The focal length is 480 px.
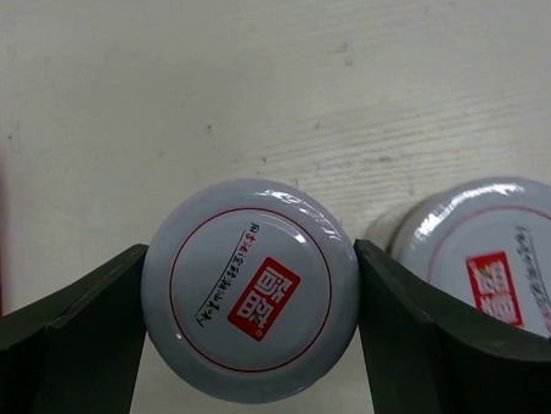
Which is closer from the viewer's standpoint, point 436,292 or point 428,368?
point 428,368

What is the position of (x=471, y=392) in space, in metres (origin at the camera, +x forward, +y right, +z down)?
(0.062, 0.025, 0.024)

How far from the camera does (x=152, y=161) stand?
233 mm

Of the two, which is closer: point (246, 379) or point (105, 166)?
point (246, 379)

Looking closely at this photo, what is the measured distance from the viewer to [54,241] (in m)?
0.233

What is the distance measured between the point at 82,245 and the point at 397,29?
0.186 m

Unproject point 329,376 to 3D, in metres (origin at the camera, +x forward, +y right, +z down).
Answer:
(0.221, 0.024, 0.077)

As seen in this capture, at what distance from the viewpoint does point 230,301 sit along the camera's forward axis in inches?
5.00

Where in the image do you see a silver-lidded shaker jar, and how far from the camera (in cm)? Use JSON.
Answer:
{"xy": [251, 308], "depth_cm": 12.7}

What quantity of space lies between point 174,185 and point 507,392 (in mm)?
197

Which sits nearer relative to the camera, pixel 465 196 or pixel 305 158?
pixel 465 196

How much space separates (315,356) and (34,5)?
0.231 m

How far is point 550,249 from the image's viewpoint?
0.125 metres

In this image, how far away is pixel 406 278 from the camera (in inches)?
4.27

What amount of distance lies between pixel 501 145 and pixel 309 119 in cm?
9.1

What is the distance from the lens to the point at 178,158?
23.3cm

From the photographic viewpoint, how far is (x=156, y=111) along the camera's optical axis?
235 millimetres

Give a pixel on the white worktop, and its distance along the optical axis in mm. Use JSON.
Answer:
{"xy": [243, 42], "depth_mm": 236}

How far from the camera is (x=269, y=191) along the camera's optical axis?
129 mm
